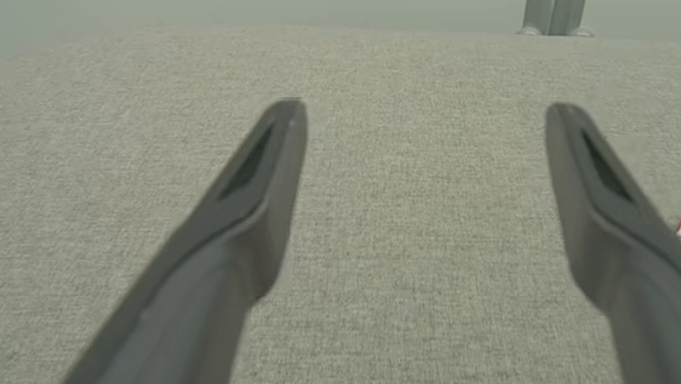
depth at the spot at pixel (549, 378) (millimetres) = 220
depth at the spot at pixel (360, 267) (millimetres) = 261
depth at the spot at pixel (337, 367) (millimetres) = 229
